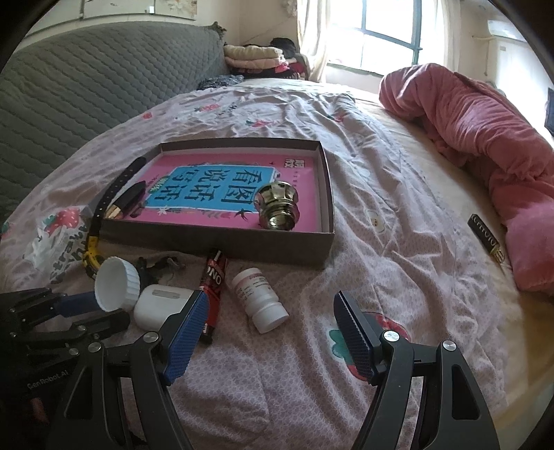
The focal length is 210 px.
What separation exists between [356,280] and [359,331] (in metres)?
0.093

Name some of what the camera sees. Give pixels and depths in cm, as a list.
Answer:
- bed (381, 173): 30.5 cm

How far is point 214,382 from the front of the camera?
0.114 m

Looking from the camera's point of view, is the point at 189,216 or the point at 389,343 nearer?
the point at 389,343

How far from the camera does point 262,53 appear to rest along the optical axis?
1.309m

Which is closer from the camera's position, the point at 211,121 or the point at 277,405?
the point at 277,405

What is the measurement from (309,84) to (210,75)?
0.726 metres

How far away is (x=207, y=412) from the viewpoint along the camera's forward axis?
0.325 feet

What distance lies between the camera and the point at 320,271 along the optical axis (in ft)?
0.585

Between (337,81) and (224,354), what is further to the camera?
(337,81)

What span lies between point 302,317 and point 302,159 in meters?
0.260

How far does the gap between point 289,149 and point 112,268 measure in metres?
0.305

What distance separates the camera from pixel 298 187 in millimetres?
267

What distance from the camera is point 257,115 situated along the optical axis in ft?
1.705

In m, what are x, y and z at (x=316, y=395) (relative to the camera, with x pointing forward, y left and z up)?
(0.110, -0.028, -0.103)

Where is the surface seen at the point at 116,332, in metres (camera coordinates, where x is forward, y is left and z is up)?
(0.123, 0.125, -0.075)

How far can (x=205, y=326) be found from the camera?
14.0 cm

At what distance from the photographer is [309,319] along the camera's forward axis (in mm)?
149
